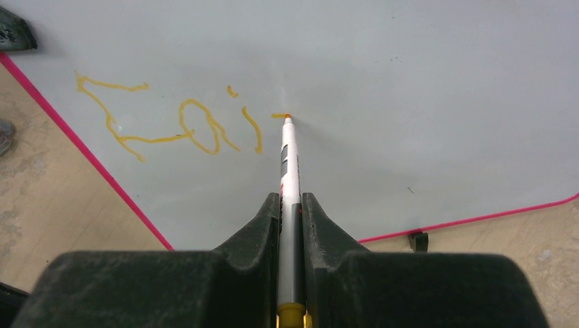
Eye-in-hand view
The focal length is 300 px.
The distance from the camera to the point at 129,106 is 18 cm.
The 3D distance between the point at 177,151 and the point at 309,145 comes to 9 cm.
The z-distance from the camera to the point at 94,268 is 3 cm.
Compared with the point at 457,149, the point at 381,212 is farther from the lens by 5 cm.
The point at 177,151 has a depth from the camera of 21 cm.
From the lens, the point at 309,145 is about 22 cm away.
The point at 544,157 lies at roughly 25 cm from the camera.
